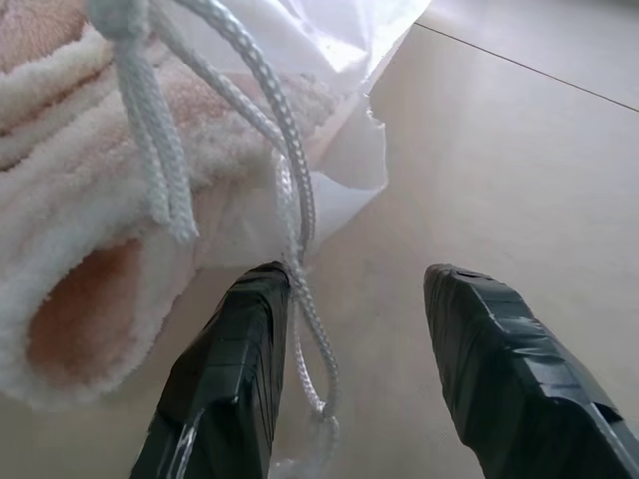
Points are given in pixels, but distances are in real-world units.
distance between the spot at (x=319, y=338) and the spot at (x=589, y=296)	3.6 in
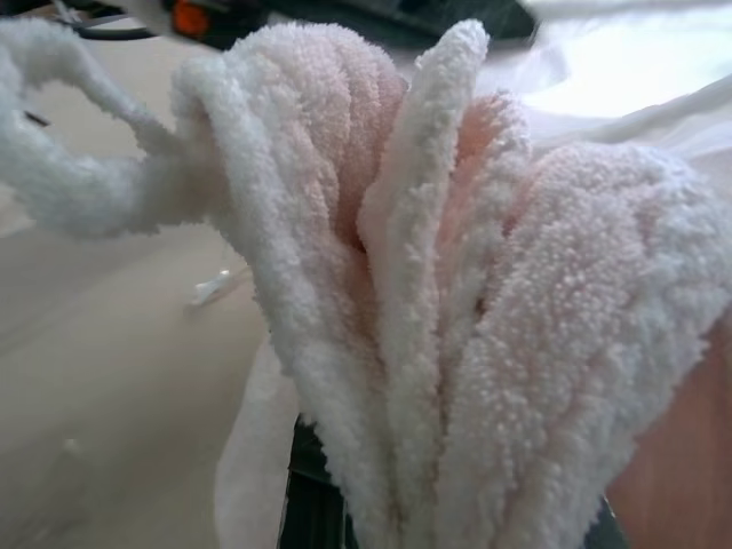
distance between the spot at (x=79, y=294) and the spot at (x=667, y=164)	10.0 in
